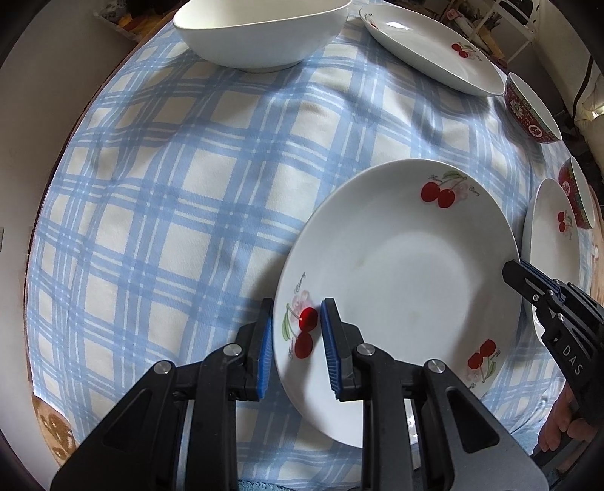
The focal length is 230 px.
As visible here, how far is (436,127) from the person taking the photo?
149 mm

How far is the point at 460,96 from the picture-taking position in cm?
15.6

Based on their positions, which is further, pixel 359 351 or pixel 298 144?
pixel 298 144

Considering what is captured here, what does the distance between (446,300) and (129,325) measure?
0.219m

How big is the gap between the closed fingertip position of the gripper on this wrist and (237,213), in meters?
0.064

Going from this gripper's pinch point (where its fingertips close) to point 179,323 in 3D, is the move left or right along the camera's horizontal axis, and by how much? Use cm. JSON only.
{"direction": "left", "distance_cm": 7.1}

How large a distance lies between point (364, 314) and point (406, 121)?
14.6cm

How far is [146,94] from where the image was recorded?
146 millimetres

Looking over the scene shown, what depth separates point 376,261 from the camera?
0.136 meters

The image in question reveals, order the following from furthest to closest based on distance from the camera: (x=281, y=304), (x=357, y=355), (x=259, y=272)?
(x=259, y=272), (x=281, y=304), (x=357, y=355)

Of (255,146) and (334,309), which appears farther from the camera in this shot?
(255,146)

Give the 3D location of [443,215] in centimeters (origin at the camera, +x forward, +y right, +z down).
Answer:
(13.7, 9.9, -2.1)

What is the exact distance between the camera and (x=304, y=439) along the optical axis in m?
0.117

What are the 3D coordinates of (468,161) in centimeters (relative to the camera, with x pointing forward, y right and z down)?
(14.8, 14.2, -7.1)

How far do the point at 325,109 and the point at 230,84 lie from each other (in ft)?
0.255

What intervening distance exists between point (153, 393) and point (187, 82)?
211 mm

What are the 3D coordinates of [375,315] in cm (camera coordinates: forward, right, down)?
(13.4, 4.7, 4.3)

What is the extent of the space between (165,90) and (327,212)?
0.178 m

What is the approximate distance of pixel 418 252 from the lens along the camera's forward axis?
0.140 m

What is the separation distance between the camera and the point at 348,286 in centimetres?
13.3

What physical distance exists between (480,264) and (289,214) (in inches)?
5.82

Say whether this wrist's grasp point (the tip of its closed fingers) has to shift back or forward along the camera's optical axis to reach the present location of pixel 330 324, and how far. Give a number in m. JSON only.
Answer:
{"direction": "back", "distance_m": 0.033}

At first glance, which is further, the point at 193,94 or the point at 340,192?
the point at 193,94

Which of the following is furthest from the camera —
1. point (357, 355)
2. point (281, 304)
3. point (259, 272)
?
point (259, 272)

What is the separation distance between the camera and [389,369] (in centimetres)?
6.6

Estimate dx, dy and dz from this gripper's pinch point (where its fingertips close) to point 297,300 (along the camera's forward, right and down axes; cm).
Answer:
(-1.5, -0.1, -0.8)

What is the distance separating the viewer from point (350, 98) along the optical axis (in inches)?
5.50
